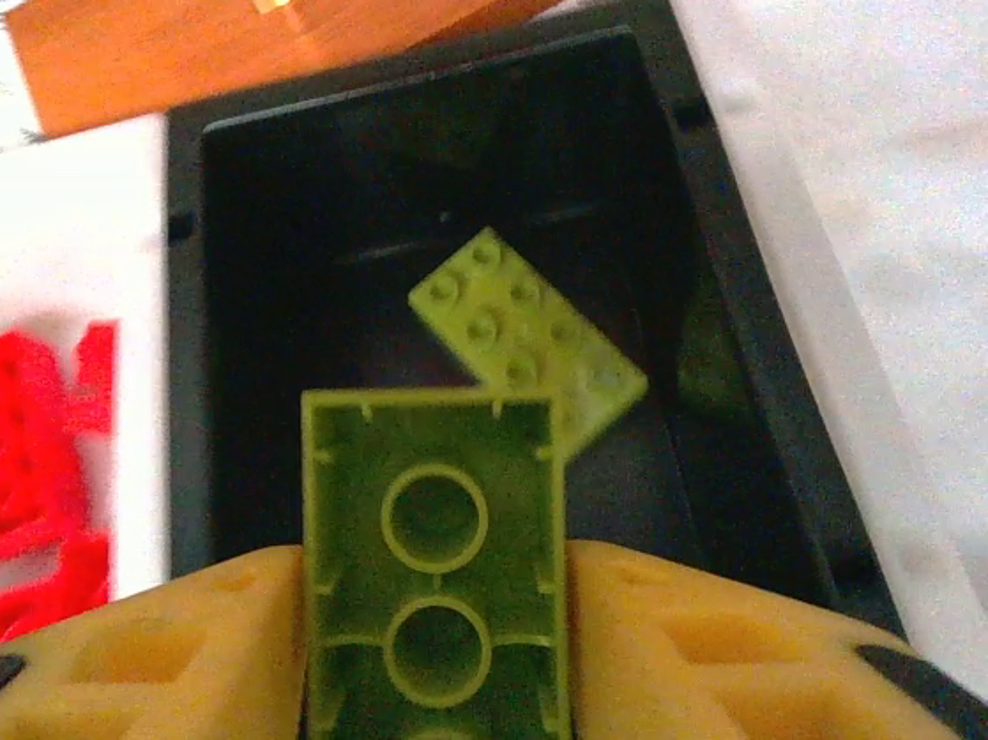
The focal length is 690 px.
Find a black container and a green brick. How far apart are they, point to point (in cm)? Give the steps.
Black container: at (322, 191), depth ≈ 19.0 cm
Green brick: at (435, 624), depth ≈ 8.5 cm
Difference in the image plane ≈ 7.8 cm
Depth difference = 19.0 − 8.5 = 10.5 cm
Straight-line distance = √(difference in the image plane² + depth difference²) = √(7.8² + 10.5²) = 13.1 cm
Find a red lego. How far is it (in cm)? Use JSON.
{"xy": [11, 461], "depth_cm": 20.1}
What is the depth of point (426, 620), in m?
0.085
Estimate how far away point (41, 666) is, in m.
0.061
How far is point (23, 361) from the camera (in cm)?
21.0
